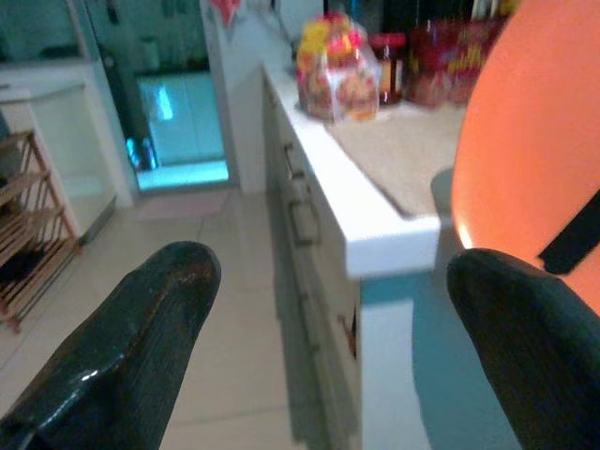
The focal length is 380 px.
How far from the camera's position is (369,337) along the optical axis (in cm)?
33.9

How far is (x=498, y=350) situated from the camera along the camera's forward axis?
0.082 meters

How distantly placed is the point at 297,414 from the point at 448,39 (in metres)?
0.879

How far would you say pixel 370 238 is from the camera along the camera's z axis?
0.266 m

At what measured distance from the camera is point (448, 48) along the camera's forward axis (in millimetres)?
568

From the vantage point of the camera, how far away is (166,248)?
0.297 ft

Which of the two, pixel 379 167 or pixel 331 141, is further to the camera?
pixel 331 141

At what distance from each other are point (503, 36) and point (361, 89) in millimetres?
350

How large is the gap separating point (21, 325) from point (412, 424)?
145.3 centimetres

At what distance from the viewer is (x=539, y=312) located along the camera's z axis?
0.069m

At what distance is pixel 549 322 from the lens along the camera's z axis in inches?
2.61

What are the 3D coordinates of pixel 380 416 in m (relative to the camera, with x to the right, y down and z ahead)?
(0.081, 0.201, 0.398)

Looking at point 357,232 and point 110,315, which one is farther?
point 357,232

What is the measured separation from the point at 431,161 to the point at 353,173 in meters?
0.083

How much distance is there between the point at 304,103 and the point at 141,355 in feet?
1.998

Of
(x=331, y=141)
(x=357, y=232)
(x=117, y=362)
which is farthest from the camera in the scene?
(x=331, y=141)

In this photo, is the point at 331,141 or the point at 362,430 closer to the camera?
the point at 362,430

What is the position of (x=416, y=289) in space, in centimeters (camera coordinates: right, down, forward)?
(9.5, 5.3, 31.7)

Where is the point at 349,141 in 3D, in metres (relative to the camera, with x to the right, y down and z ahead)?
(0.058, -0.107, 0.478)

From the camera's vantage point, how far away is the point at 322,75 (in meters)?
0.548

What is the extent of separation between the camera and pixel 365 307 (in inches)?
12.65

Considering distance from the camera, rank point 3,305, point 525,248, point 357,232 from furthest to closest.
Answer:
point 3,305 > point 357,232 > point 525,248
